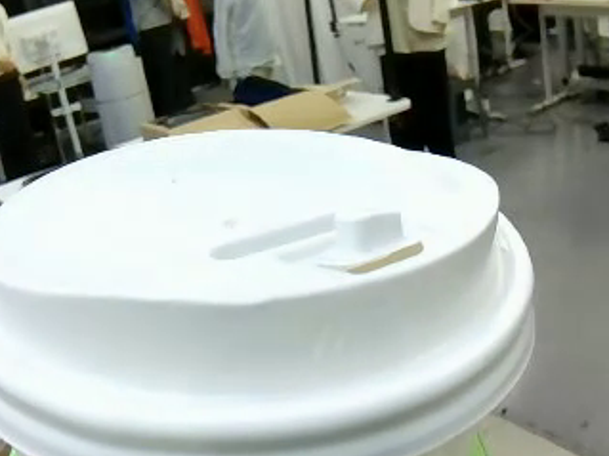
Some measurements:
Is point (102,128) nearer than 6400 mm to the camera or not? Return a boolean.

true

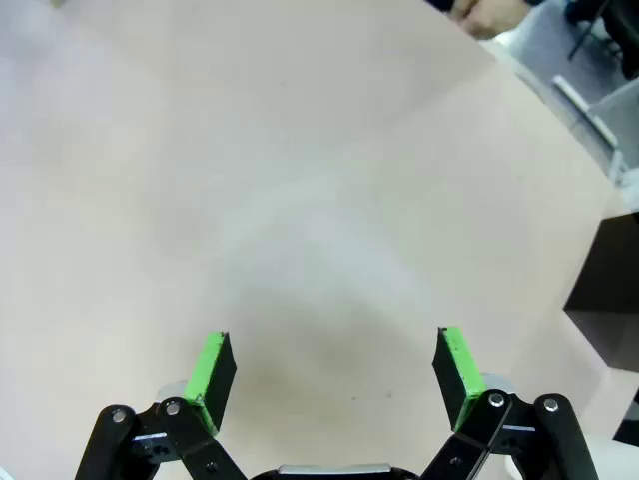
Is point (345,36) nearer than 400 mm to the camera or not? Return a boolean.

true

